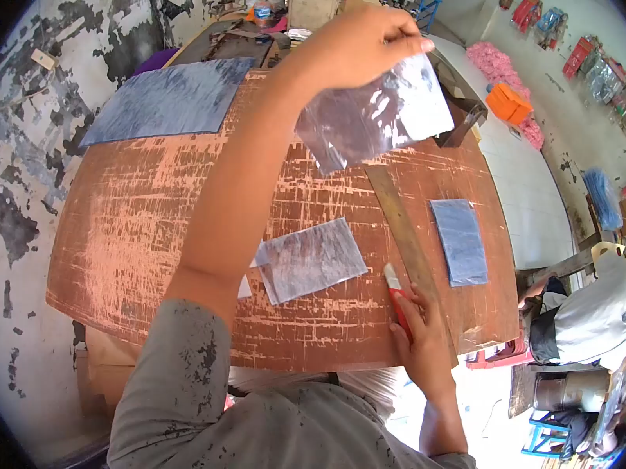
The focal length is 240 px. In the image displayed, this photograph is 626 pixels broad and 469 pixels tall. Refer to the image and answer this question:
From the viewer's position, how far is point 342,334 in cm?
36.9

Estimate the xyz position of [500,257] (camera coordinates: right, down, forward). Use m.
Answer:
(0.427, 0.054, 0.427)

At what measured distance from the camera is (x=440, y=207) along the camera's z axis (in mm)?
445

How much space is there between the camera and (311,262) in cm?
40.4

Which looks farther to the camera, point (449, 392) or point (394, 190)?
point (394, 190)

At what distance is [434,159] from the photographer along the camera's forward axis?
1.669 ft

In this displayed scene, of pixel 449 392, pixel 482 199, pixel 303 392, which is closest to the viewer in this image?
pixel 449 392

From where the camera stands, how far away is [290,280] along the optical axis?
0.390 metres

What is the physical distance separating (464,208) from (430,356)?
1.092 feet

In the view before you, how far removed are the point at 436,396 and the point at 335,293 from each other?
246 millimetres

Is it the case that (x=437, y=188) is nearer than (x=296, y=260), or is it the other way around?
(x=296, y=260)

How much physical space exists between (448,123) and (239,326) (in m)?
0.414

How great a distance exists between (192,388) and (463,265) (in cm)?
47.6

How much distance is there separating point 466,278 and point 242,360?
0.439m

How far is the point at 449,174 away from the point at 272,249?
442mm

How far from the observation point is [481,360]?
97.4 cm

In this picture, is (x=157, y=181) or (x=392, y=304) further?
(x=157, y=181)

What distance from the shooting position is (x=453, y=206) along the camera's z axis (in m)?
0.452

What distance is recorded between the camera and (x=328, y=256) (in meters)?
0.407

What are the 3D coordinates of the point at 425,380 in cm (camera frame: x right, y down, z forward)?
(16.5, 21.9, 28.1)

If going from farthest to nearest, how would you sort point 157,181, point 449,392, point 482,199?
point 482,199, point 157,181, point 449,392

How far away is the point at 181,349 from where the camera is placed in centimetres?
18.0

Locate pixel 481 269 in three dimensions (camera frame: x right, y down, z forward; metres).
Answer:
(0.348, 0.075, 0.407)
